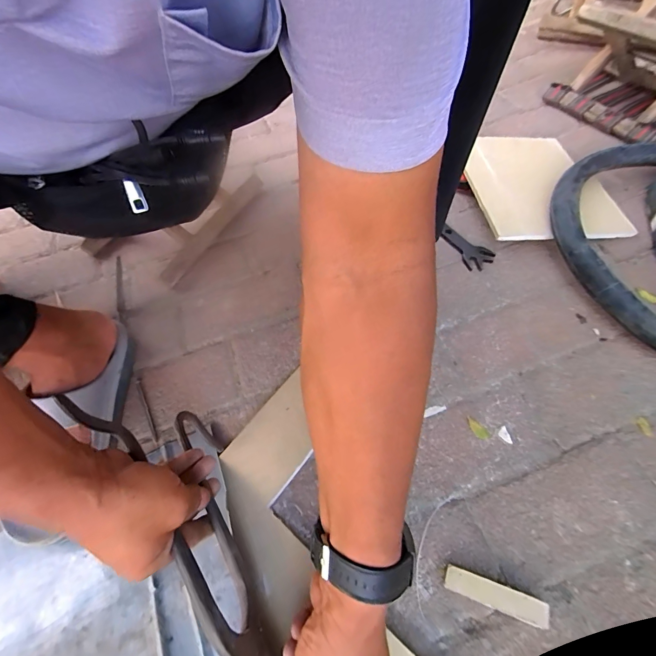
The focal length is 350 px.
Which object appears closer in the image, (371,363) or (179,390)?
(371,363)

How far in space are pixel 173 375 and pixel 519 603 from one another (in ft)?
1.55

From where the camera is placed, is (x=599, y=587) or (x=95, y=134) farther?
(x=599, y=587)

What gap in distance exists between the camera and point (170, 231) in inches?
22.57

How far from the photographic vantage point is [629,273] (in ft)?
1.75

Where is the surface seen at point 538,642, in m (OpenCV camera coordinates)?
(0.195, 0.292, 0.323)

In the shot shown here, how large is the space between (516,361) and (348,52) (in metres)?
0.44

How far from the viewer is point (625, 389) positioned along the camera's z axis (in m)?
0.44

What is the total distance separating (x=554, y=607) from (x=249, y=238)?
2.091 feet

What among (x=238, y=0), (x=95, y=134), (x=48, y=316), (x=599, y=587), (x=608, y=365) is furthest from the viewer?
(x=608, y=365)

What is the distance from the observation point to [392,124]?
5.71 inches

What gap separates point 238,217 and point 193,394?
14.15 inches

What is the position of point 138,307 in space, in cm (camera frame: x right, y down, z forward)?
(-30.6, -3.3, 56.2)

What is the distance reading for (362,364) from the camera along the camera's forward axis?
21.2 cm

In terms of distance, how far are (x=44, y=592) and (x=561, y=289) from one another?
74.6cm

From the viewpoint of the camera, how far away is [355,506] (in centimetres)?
22.9

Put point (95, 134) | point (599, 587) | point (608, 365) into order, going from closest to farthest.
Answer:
point (95, 134) < point (599, 587) < point (608, 365)

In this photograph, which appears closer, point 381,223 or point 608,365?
point 381,223

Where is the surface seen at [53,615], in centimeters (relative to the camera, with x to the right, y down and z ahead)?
(-27.4, 28.6, 34.6)

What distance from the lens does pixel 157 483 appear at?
0.26m

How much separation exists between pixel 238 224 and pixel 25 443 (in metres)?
0.52

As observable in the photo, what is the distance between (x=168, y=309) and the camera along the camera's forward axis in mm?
564

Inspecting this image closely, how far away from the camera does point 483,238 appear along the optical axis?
0.58 m
